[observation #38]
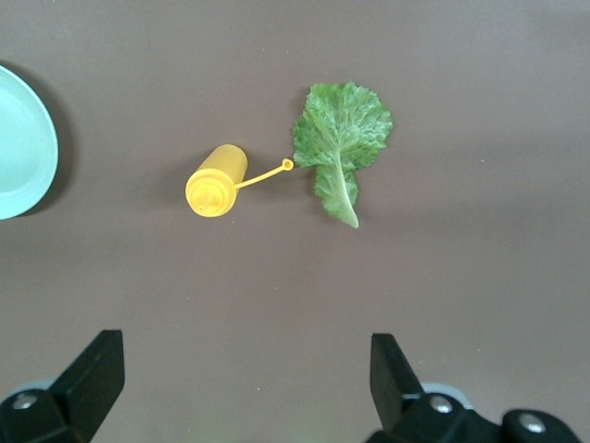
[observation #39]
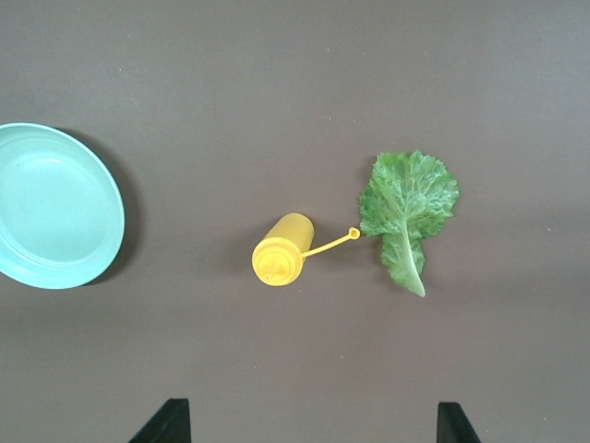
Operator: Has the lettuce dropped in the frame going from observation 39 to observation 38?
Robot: no
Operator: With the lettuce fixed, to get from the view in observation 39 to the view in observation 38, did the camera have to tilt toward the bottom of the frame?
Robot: yes
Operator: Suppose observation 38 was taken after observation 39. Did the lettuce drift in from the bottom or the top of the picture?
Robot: the bottom
